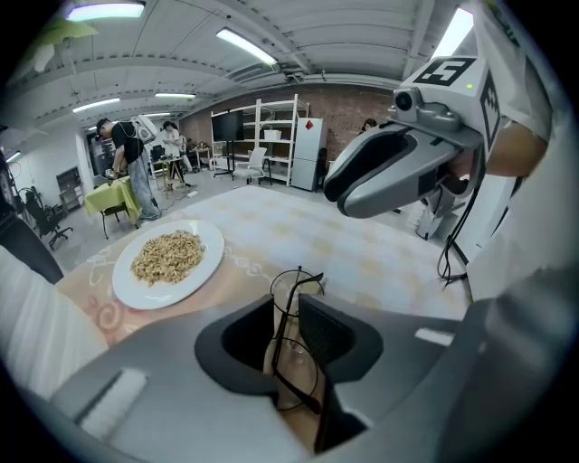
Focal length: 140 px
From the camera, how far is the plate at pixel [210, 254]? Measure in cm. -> About 15.1 centimetres.
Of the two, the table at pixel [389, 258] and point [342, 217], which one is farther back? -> Point [342, 217].
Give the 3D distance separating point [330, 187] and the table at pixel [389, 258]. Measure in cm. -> About 16.3 centimetres.
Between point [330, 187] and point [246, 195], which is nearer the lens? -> Point [330, 187].
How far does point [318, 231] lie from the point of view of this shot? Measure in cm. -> About 22.7 centimetres.
